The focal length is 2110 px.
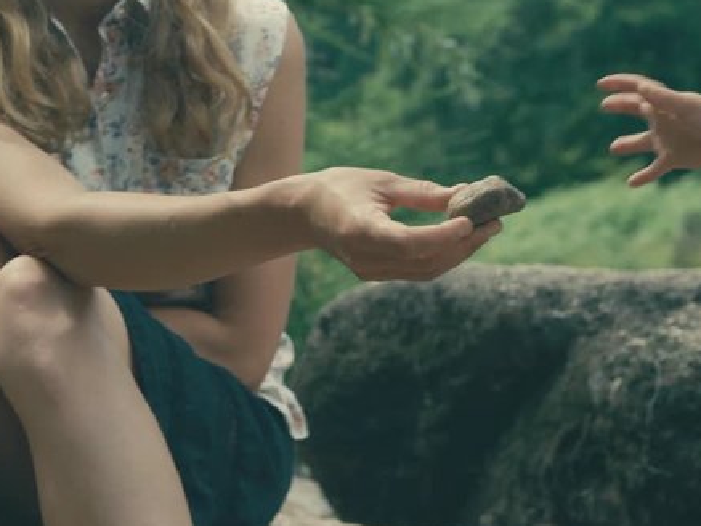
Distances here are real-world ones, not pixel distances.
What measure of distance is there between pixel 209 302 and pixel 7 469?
0.48 meters

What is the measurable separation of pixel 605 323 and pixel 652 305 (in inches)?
3.4

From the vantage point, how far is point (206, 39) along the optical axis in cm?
306

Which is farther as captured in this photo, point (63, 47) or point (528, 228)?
point (528, 228)

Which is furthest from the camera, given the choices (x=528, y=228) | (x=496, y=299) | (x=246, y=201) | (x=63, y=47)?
(x=528, y=228)

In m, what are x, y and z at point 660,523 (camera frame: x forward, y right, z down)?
(3.49, 0.51, 0.43)

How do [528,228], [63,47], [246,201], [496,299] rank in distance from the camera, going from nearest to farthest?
[246,201], [63,47], [496,299], [528,228]

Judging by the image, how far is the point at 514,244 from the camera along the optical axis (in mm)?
10968

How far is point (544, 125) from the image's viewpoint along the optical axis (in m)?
12.9

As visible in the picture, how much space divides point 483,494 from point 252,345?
982 mm

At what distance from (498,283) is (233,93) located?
3.05ft

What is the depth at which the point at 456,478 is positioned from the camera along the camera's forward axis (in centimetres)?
400

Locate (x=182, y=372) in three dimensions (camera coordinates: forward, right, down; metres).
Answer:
(2.85, -0.23, 0.15)

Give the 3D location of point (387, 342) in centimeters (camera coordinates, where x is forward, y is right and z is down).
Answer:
(397, 7, 15)

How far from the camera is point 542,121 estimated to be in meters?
12.9

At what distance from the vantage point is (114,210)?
2.53 meters

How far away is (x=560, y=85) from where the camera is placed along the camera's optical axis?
13.0 m

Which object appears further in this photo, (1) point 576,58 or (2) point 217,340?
(1) point 576,58

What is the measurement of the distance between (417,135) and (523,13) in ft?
11.2

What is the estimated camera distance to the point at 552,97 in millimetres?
13107

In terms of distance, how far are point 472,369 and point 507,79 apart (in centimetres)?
910

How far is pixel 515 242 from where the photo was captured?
11015 mm
